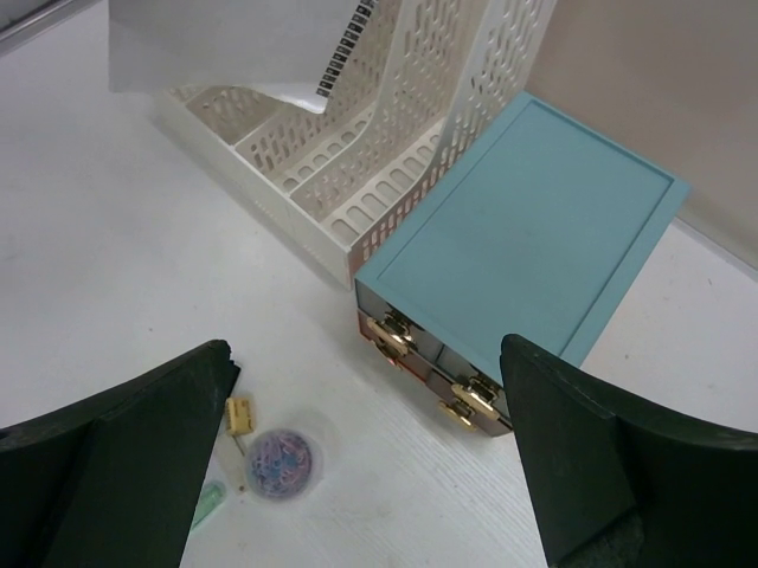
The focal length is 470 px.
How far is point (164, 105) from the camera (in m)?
0.501
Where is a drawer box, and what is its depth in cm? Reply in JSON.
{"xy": [530, 241], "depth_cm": 35.0}
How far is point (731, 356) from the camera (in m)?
0.468
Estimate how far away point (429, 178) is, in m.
0.445
